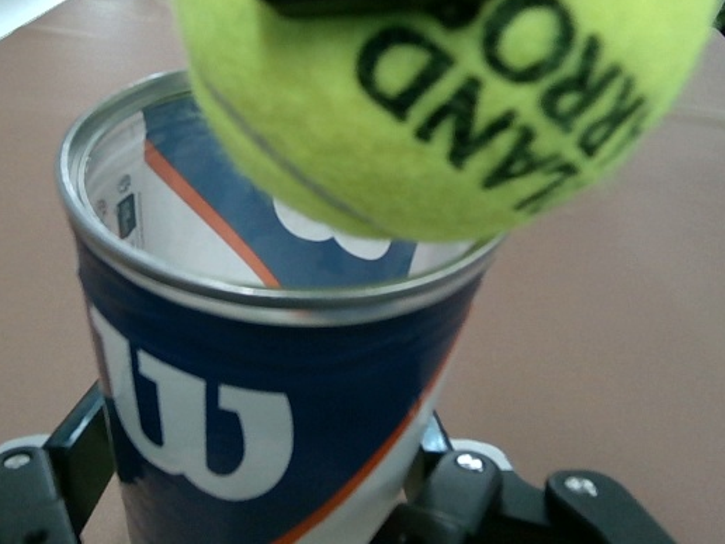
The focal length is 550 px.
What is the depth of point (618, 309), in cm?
37.2
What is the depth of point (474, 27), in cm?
5.9
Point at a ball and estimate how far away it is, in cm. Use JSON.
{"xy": [458, 65], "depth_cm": 6.1}
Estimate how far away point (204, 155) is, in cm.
12.9
